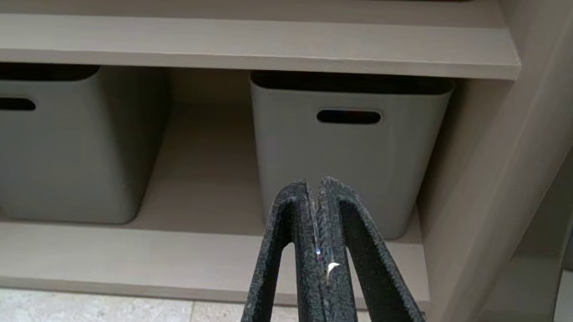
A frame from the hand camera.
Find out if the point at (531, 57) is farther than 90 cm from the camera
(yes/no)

no

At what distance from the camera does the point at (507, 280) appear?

approximately 61.4 cm

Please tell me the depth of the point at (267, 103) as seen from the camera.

approximately 69.3 cm

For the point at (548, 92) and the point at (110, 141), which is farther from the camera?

the point at (110, 141)

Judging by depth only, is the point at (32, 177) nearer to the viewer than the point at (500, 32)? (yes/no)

no

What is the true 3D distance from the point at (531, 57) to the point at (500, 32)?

approximately 7.1 cm

